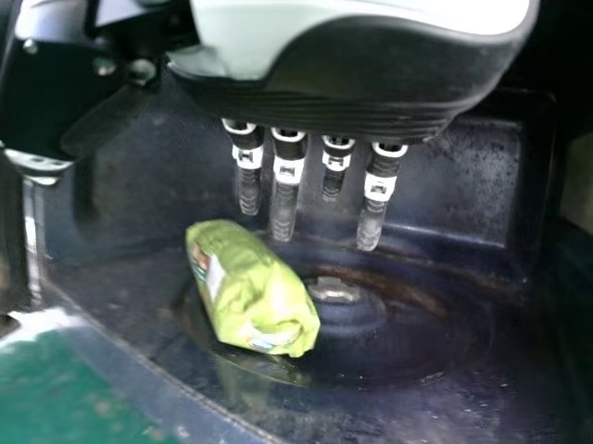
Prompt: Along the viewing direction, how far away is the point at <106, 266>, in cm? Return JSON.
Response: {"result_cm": 23.0}

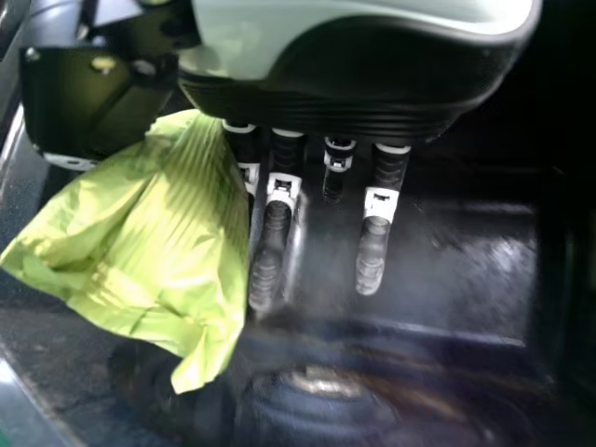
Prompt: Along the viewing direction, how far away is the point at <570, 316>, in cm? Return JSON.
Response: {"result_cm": 22.1}

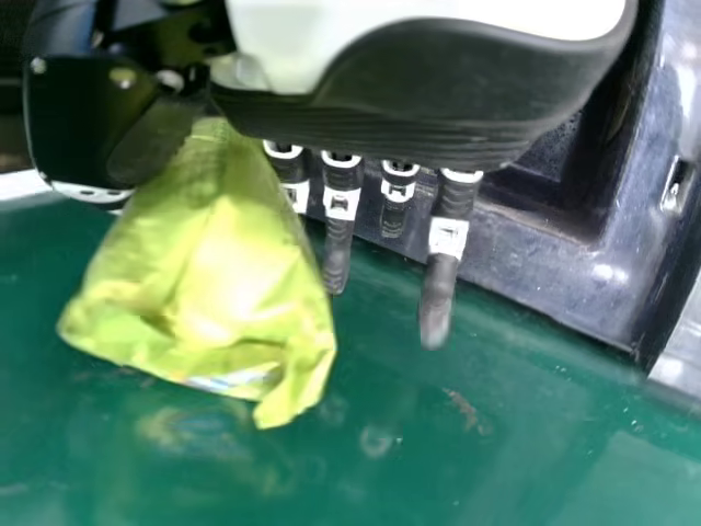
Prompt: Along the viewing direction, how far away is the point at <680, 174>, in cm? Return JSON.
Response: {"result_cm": 15.0}

